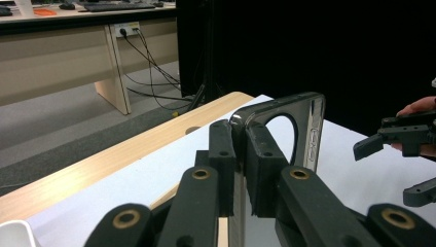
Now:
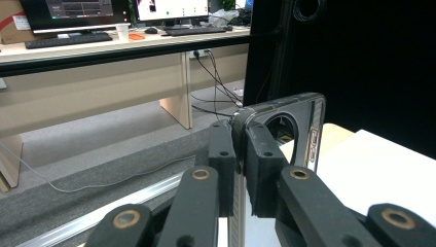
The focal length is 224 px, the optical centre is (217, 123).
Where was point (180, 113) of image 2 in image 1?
[116, 98]
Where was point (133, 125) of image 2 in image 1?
[63, 115]
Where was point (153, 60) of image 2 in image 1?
[71, 39]
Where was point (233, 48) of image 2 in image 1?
[164, 27]
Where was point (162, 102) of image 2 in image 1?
[98, 88]
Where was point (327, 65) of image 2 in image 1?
[253, 39]
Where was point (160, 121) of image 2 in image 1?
[96, 109]
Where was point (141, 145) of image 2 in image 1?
[72, 136]
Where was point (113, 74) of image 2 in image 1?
[20, 56]
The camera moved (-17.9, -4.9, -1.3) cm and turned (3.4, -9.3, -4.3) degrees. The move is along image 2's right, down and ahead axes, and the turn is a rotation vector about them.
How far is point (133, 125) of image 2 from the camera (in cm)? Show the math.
Match in image 1: (63, 115)
Lens distortion: small
Without the rotation = (63, 115) rotated by (-3.4, 9.3, 4.3) degrees = (112, 119)
Disparity in x = 112 - 133 = -21 px
Pixels from centre = 112 - 217 = -105 px
Depth = (focal length · move right - pixels from centre · move ahead) / disparity = (224 · (-17.9) - (-105) · (-1.3)) / (-21) = (-4009.6 - 136.5) / (-21) = -4146.1 / (-21) = 197.4 cm
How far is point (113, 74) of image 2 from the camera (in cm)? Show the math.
Match in image 1: (20, 56)
Lens distortion: small
Without the rotation = (20, 56) rotated by (-3.4, 9.3, 4.3) degrees = (83, 65)
Disparity in x = 83 - 113 = -30 px
Pixels from centre = 83 - 217 = -134 px
Depth = (focal length · move right - pixels from centre · move ahead) / disparity = (224 · (-17.9) - (-134) · (-1.3)) / (-30) = (-4009.6 - 174.2) / (-30) = -4183.8 / (-30) = 139.5 cm
